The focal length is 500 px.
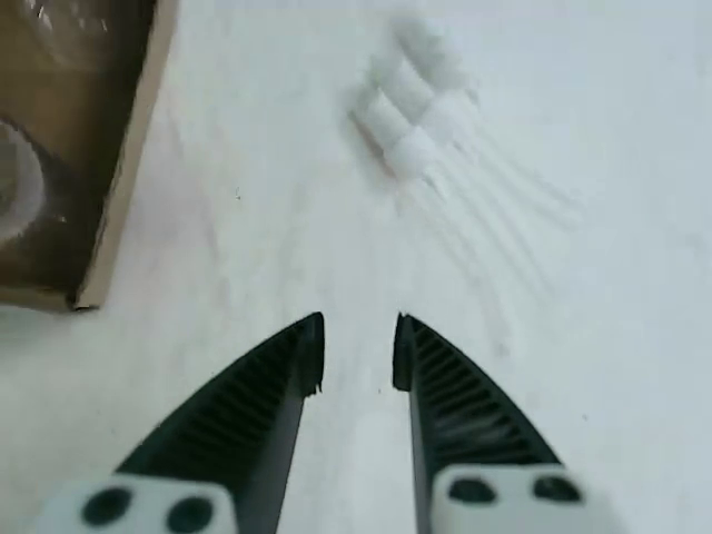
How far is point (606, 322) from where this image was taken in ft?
0.924

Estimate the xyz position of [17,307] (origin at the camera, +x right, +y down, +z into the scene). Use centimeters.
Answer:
(-14.2, 1.6, 20.5)

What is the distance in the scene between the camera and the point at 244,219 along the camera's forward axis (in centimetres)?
24.0

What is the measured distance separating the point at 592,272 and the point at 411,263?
0.353ft

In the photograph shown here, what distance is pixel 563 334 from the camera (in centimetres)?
27.5

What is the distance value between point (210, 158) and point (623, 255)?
23.2 centimetres

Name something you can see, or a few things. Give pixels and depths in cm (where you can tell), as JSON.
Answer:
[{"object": "loose spray tops", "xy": [407, 117]}, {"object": "cardboard box", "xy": [122, 167]}, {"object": "white table", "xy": [577, 333], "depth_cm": 27.7}]

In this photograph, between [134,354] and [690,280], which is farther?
[690,280]

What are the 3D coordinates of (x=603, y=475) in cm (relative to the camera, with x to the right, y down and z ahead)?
(12.8, 11.2, 27.1)

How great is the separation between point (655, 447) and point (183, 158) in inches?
11.54

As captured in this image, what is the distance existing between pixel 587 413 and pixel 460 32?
21.9 cm

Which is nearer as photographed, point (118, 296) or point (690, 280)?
point (118, 296)

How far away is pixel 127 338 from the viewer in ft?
0.705

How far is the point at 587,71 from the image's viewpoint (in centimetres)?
30.0

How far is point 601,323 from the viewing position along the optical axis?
0.281m

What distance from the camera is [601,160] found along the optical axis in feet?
0.964

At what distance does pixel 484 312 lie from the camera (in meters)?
0.265
